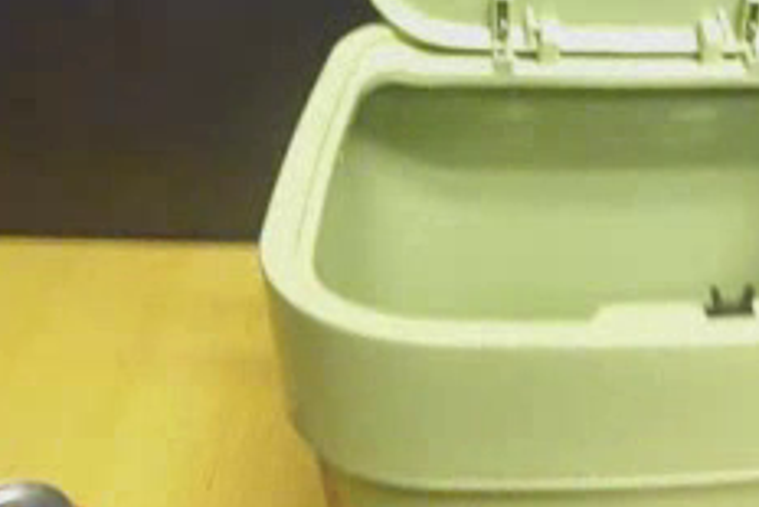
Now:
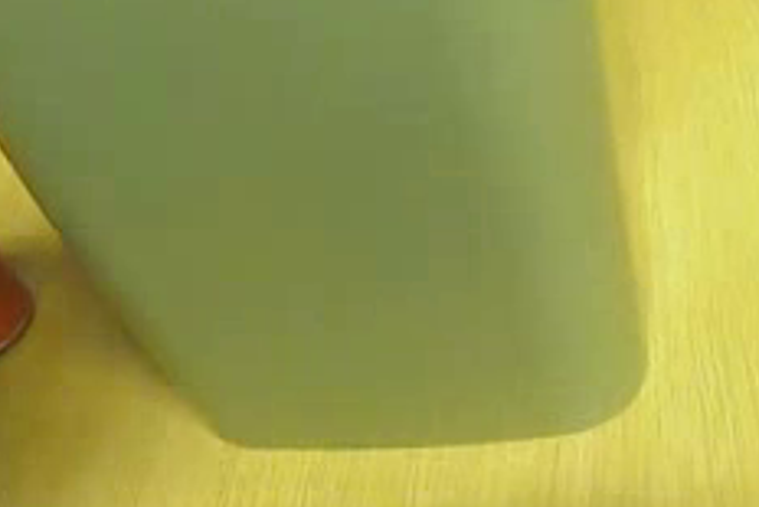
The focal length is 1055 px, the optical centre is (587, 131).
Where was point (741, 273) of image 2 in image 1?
out of view
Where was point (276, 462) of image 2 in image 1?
out of view
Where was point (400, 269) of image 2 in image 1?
out of view
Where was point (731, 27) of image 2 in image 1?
out of view
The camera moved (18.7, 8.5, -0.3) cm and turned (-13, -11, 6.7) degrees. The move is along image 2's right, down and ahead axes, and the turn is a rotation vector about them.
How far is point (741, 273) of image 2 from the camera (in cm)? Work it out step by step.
Match in image 1: out of view, so can't triangulate
Estimated depth ≈ 41.1 cm
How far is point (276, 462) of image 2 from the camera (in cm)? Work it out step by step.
Match in image 1: out of view, so can't triangulate
Estimated depth ≈ 36.9 cm
